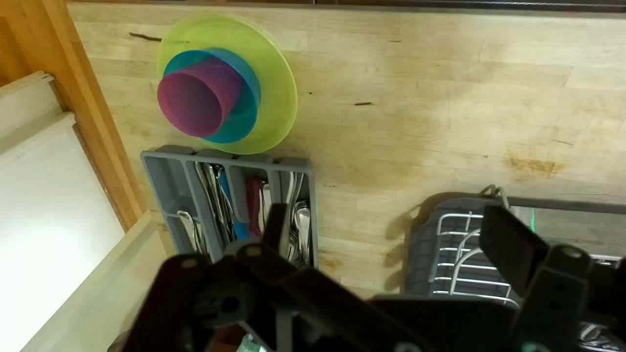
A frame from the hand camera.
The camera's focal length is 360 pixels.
### depth of the spot at pixel (492,154)
Answer in centimeters.
43.7 cm

### please estimate depth for the cup at pixel (190,103)
Answer in centimeters.
42.1 cm

### I'm checking: the spot at pixel (400,188) further than 20 cm from the camera?
yes

### is the spot at pixel (607,320) further away than 20 cm from cam
no

